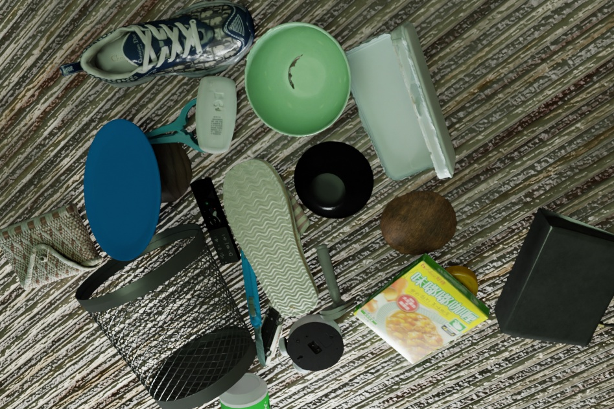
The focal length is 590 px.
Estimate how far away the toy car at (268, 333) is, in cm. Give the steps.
Edges: (270, 306), (264, 367)
Actual size across the line of sight ≈ 10.5 cm
Size in the image = sqrt((270 - 264)^2 + (367 - 306)^2) = 61 px
Distance from the camera = focal length * actual size / size in the image = 590 * 10.5 / 61 = 101.6 cm
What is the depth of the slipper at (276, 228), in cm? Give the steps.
Edges: (245, 160), (297, 318)
Actual size across the line of sight ≈ 26.4 cm
Size in the image = sqrt((297 - 245)^2 + (318 - 160)^2) = 166 px
Distance from the camera = focal length * actual size / size in the image = 590 * 26.4 / 166 = 93.8 cm
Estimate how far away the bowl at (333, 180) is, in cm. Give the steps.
Edges: (294, 180), (373, 180)
Actual size across the line of sight ≈ 12.0 cm
Size in the image = 373 - 294 = 79 px
Distance from the camera = focal length * actual size / size in the image = 590 * 12.0 / 79 = 89.6 cm
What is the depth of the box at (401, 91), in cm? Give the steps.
Edges: (397, 27), (446, 178)
Actual size across the line of sight ≈ 21.5 cm
Size in the image = sqrt((446 - 397)^2 + (178 - 27)^2) = 159 px
Distance from the camera = focal length * actual size / size in the image = 590 * 21.5 / 159 = 79.8 cm
